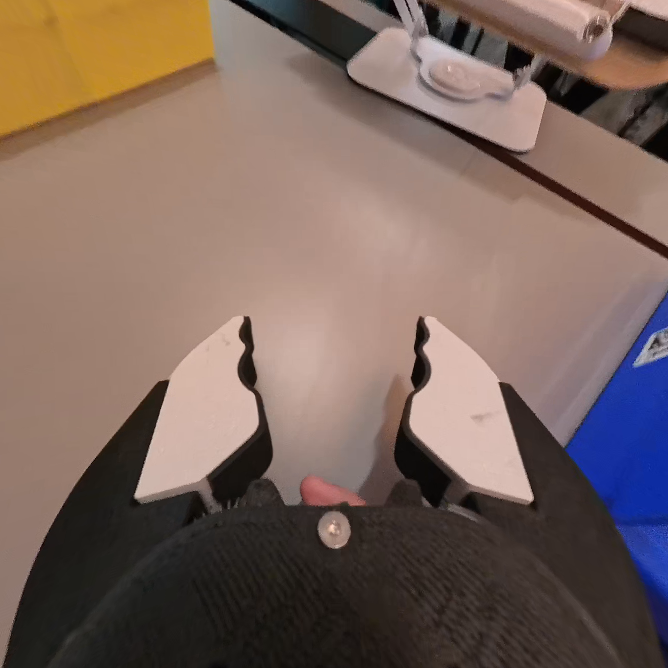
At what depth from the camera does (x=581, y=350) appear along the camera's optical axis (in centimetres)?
20.5

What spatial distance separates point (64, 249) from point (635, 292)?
43.5 centimetres

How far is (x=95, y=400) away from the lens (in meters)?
0.15

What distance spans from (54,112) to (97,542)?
12.81 inches

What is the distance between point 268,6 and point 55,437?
52.0cm

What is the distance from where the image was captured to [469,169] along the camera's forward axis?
0.912 ft

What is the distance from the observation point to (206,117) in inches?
10.00

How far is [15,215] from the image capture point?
0.608 feet

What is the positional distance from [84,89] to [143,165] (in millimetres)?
85

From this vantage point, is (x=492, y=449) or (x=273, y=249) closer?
(x=492, y=449)

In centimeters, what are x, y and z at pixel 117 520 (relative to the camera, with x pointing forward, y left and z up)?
(5.4, 4.2, -3.6)

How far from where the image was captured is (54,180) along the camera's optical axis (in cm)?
20.1

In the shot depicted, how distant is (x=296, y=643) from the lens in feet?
0.13

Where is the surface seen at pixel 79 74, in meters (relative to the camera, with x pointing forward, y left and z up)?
(0.218, 0.198, 0.202)

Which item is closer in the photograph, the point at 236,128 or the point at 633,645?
the point at 633,645

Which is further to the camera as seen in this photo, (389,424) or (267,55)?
(267,55)

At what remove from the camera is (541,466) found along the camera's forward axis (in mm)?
64

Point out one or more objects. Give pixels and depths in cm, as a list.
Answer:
- grey table (253, 216): 21.4 cm
